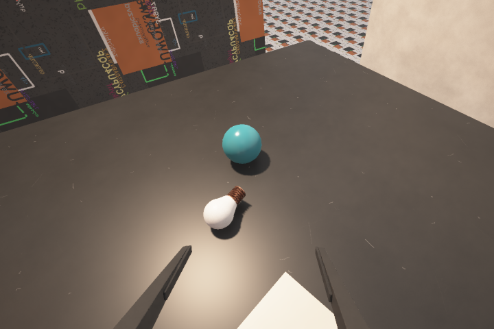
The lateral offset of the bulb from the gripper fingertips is three centimetres left.
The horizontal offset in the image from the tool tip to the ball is two centimetres left.
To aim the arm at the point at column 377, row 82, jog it seventeen centimetres right and ten centimetres up.
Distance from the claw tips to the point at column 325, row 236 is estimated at ten centimetres.
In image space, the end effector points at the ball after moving up.
